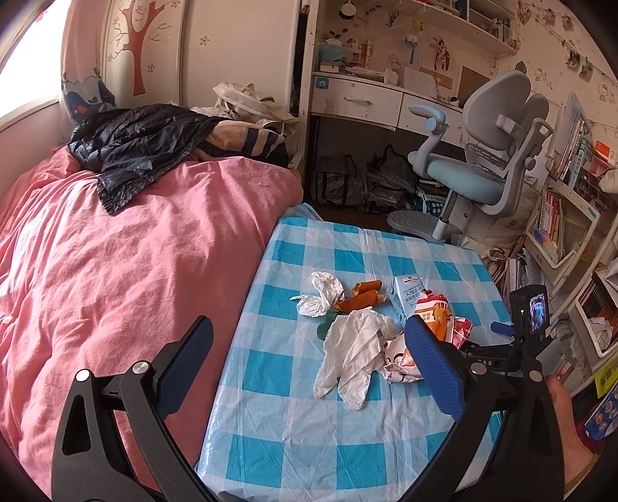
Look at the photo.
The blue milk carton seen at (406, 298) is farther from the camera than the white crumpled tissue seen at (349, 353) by 4.8 cm.
